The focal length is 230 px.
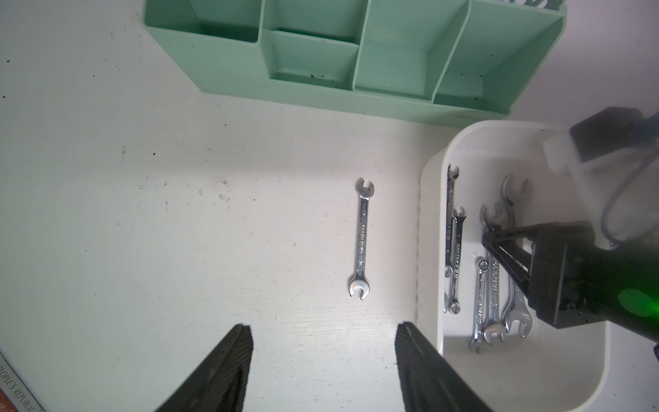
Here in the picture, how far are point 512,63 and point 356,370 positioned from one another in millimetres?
348

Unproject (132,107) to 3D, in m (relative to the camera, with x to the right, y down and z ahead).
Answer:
(-0.207, -0.095, 0.246)

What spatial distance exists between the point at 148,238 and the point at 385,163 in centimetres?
26.9

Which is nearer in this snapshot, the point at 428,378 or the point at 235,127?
the point at 428,378

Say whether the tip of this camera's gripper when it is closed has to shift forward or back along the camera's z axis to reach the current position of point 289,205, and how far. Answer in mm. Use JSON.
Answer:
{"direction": "forward", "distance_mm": 161}

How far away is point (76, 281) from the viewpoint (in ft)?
0.78

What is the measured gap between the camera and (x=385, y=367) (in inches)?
10.22

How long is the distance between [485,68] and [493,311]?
0.26 meters

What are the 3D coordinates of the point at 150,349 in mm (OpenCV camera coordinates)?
(-186, 144, 242)

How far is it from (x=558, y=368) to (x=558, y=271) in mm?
141

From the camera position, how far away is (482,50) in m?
0.23

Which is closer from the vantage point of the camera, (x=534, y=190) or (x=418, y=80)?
(x=418, y=80)

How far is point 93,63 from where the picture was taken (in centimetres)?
24.4

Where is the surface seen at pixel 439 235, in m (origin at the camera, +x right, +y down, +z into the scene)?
(0.100, 0.027, 0.205)

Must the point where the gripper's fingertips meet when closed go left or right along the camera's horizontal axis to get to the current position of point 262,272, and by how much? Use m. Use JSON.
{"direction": "left", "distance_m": 0.071}

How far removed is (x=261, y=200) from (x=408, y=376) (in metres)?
0.21

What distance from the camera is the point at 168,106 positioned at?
249mm

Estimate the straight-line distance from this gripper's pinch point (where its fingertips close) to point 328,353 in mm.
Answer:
192

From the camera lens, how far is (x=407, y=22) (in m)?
0.21

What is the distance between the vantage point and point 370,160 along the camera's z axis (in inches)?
10.38

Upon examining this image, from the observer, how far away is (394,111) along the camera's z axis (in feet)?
0.81

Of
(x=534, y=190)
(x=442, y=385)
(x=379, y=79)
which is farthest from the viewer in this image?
(x=534, y=190)

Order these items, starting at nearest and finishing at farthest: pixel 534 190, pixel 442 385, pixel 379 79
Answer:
pixel 442 385 → pixel 379 79 → pixel 534 190

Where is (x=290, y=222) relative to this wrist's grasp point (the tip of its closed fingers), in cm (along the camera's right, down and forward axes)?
(-4.0, -3.1, 16.0)

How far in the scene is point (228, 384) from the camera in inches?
2.92

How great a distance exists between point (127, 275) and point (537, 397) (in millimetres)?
423

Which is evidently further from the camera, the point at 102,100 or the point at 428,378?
the point at 102,100
